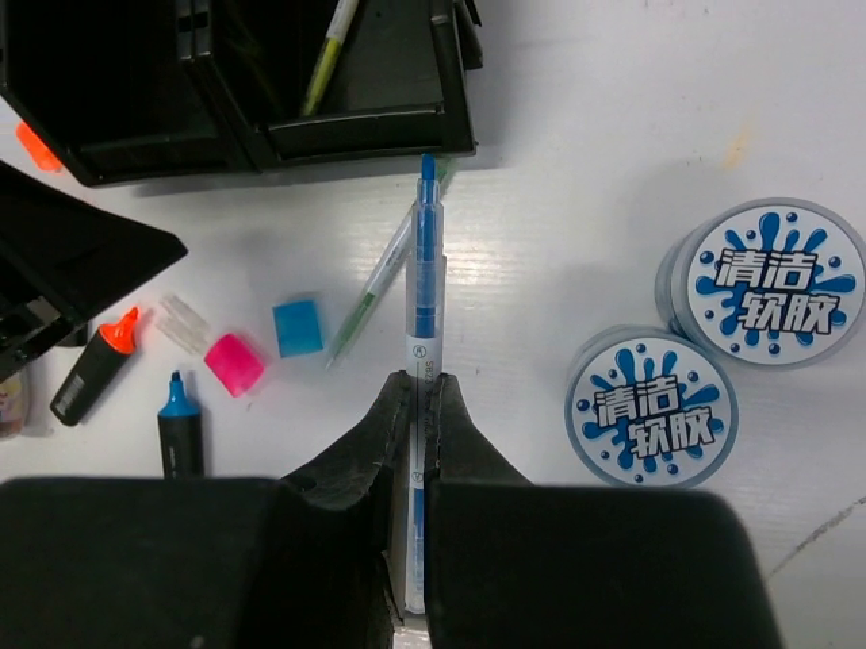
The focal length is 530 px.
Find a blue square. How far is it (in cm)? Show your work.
Position in the image: (295, 318)
Edge pixels: (293, 302), (302, 352)
Size in the image = √((302 - 293)² + (352 - 302)²) = 51 px
Real size ≈ 3.0 cm
Depth = focal length · real size / size in the image = 530 · 3.0 / 51 = 31.2 cm
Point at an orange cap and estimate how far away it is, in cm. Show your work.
Position in the image: (118, 337)
Edge pixels: (119, 321), (135, 350)
Size in the image = √((135 - 119)² + (350 - 321)²) = 33 px
Real size ≈ 2.0 cm
Depth = focal length · real size / size in the image = 530 · 2.0 / 33 = 32.1 cm
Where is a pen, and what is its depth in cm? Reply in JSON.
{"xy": [386, 271], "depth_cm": 29.7}
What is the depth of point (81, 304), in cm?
19.9
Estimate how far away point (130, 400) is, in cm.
35.0
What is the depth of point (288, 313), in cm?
30.7
